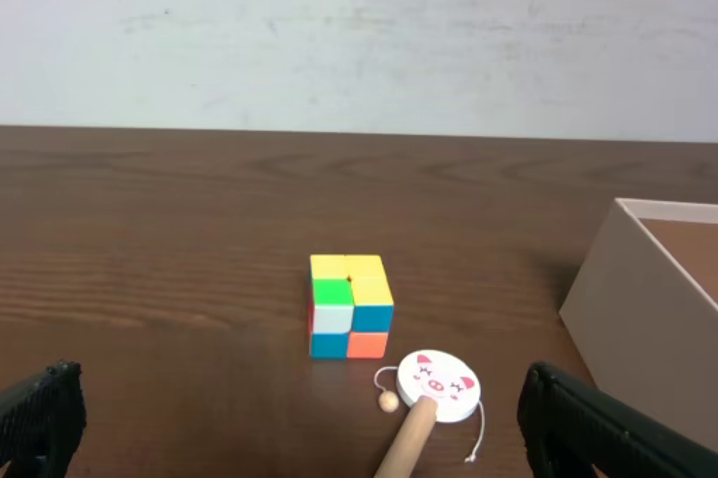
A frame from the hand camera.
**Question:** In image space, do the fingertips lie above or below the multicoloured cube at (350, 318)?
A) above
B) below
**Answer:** B) below

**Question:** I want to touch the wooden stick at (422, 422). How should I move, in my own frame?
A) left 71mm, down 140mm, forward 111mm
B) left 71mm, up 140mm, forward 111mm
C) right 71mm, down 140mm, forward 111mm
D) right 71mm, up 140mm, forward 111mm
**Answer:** C) right 71mm, down 140mm, forward 111mm

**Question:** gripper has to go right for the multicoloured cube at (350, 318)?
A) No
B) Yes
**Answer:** B) Yes

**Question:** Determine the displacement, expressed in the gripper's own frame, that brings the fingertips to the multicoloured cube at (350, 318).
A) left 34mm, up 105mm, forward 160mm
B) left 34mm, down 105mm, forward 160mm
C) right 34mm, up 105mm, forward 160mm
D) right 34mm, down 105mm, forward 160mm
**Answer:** D) right 34mm, down 105mm, forward 160mm

